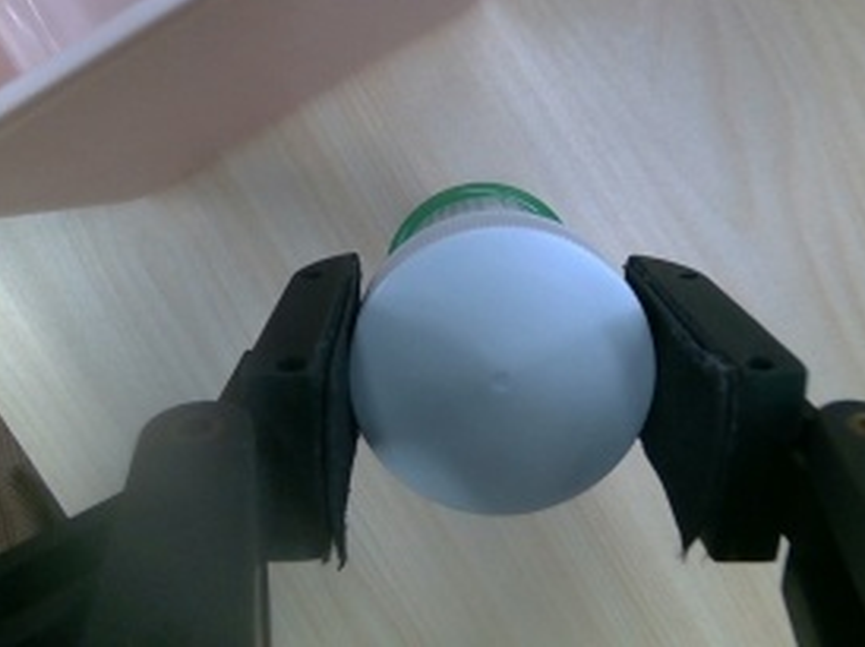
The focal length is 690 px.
Am I right that the small white-lidded jar at (503, 351) is wider than 5.6 centimetres?
A. Yes B. No
B
I want to know how far the small white-lidded jar at (503, 351) is from the camera.
A. 7.9 centimetres B. 15.2 centimetres C. 29.3 centimetres D. 56.4 centimetres
A
